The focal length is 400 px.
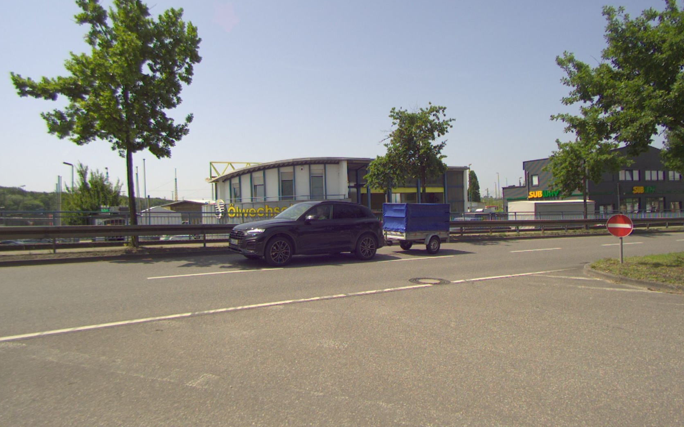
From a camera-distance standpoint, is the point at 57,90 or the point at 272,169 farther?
the point at 272,169

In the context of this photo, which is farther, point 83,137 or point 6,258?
point 83,137

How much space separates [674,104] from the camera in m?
8.47

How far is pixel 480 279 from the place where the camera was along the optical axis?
8.52m

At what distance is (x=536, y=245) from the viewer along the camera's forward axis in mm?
16123

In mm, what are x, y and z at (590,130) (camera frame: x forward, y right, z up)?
(10430, 6378, 2049)

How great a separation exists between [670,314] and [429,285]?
357 centimetres

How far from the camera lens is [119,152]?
12.2 metres

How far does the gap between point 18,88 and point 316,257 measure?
8971 millimetres

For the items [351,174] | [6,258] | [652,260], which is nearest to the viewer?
[6,258]

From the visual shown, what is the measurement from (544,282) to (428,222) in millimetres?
5607

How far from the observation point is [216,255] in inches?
457

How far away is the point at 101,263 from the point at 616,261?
1305 cm

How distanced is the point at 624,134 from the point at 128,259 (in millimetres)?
12805

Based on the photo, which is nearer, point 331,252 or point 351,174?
point 331,252

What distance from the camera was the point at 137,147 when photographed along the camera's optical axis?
42.5 ft

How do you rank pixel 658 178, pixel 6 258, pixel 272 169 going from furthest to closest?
pixel 658 178
pixel 272 169
pixel 6 258

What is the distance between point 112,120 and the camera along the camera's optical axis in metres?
11.2

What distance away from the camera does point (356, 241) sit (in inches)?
459

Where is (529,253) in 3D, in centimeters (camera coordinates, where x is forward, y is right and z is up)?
(1332, 615, -127)

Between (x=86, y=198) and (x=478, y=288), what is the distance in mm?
30451

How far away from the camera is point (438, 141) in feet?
62.5

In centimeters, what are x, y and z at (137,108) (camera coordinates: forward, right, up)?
(1105, -568, 282)
